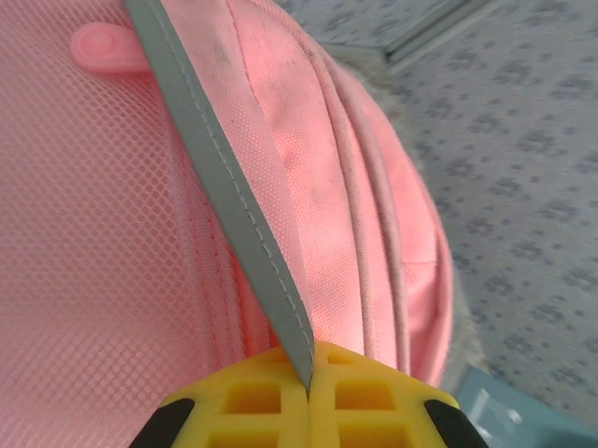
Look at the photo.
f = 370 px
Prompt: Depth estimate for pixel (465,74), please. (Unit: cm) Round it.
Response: 63 cm.

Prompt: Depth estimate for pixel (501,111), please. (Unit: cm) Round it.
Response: 60 cm.

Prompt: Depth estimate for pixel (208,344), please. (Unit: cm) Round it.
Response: 10 cm.

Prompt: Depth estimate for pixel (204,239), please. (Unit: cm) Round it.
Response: 10 cm.

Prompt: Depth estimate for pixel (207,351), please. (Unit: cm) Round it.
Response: 10 cm.

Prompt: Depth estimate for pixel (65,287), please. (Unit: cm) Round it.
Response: 9 cm.

